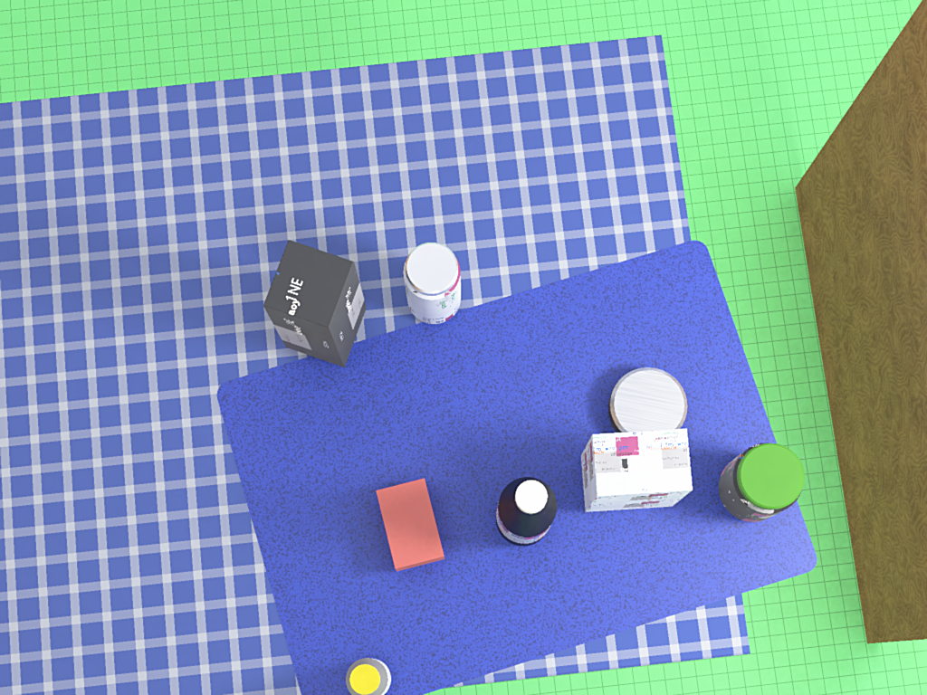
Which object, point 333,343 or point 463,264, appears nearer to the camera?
point 333,343

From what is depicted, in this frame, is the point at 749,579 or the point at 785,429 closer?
the point at 749,579

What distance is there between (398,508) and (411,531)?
0.03 m

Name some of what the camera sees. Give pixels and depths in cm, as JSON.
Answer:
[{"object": "box", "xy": [316, 302], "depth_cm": 157.9}]

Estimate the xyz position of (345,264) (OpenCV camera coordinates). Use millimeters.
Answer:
(-119, -83, 1587)

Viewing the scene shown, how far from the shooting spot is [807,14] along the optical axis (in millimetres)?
2654

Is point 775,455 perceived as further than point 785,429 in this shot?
No

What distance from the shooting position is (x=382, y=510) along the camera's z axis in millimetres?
1702

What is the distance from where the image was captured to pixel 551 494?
159.9 cm

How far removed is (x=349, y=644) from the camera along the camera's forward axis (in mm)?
1715

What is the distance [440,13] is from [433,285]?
1.12m

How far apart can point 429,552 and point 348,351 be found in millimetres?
246

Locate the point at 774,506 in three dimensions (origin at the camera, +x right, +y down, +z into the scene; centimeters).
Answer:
(32.0, 16.4, 162.3)

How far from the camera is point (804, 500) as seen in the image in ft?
8.16

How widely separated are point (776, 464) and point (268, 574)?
0.56 metres

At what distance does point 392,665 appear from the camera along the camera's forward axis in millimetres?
1710

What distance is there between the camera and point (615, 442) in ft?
5.24

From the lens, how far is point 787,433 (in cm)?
250.9
